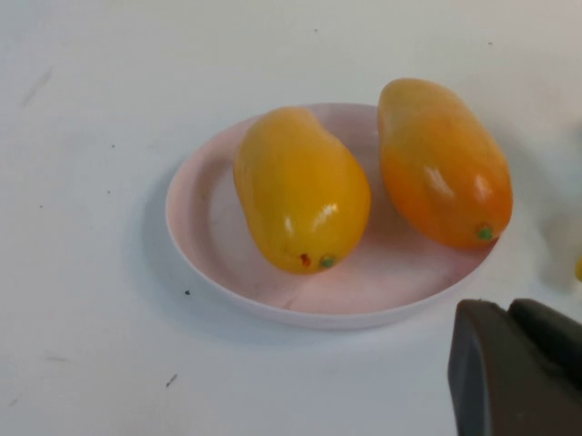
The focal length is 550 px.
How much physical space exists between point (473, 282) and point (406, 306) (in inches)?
1.98

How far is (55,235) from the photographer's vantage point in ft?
1.048

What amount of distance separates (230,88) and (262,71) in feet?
0.119

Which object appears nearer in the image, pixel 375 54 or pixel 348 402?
pixel 348 402

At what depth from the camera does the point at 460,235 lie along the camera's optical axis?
0.847ft

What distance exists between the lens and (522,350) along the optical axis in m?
0.090

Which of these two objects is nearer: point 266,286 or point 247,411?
point 247,411

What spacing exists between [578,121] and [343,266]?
208 mm

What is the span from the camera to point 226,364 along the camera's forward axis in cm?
24.5

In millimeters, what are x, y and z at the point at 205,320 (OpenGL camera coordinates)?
(-39, -46, -265)

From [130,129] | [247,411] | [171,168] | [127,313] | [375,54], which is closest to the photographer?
[247,411]

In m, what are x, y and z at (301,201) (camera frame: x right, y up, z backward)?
(0.006, 0.010, -0.237)

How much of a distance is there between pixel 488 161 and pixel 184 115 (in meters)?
0.236

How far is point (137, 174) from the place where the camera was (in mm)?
358

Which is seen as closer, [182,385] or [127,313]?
[182,385]

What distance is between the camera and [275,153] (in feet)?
0.840

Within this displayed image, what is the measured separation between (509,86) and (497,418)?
15.24 inches

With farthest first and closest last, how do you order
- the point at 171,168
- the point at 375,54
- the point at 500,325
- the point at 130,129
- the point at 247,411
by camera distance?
the point at 375,54
the point at 130,129
the point at 171,168
the point at 247,411
the point at 500,325

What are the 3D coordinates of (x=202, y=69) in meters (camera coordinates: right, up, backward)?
(-0.072, 0.131, -0.463)

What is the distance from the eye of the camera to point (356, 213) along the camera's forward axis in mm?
244

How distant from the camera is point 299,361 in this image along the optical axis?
9.61 inches

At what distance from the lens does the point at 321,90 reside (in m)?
0.425

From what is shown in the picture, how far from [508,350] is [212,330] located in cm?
18.7
